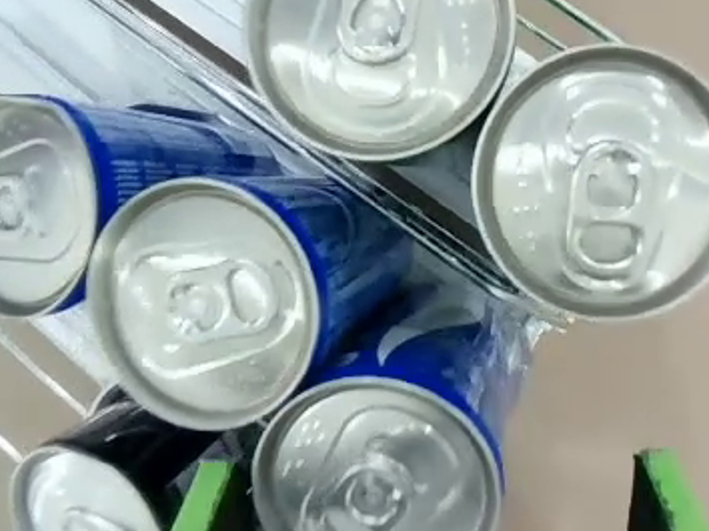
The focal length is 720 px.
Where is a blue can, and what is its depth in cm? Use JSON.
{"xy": [227, 287], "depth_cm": 14.0}
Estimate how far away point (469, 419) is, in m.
0.136
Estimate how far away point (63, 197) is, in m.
0.144
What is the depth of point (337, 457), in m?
0.140
